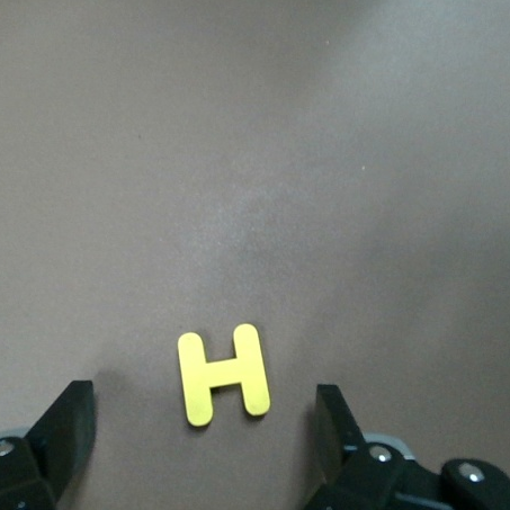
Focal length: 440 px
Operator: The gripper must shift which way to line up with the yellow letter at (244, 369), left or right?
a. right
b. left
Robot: a
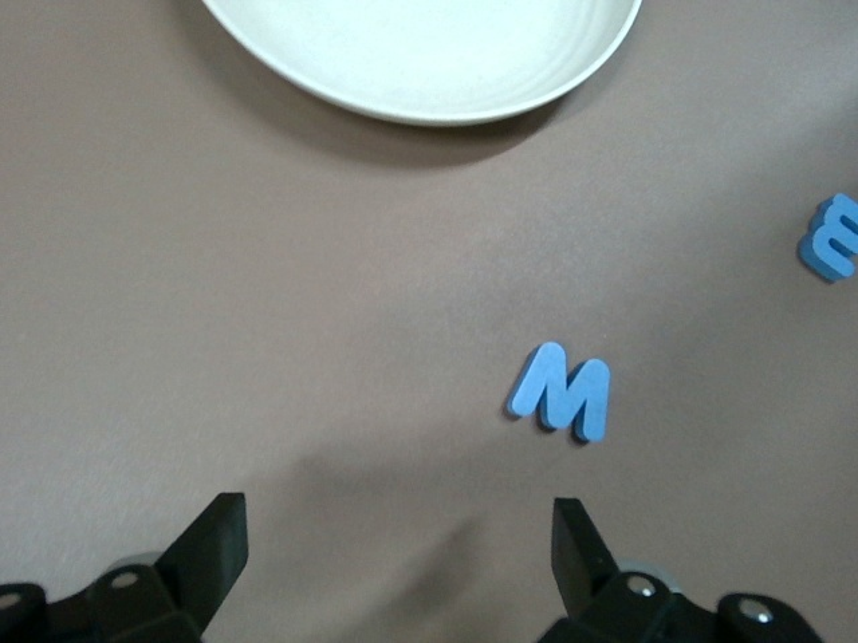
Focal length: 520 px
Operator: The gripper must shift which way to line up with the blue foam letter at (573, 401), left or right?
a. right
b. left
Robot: a
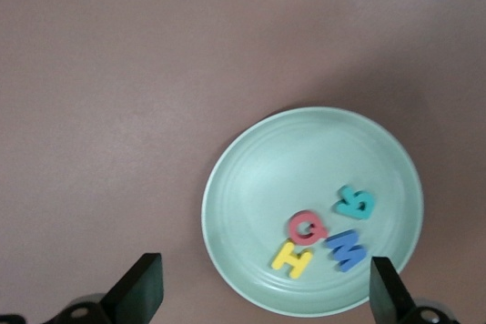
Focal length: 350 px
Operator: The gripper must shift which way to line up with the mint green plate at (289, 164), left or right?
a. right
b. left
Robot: a
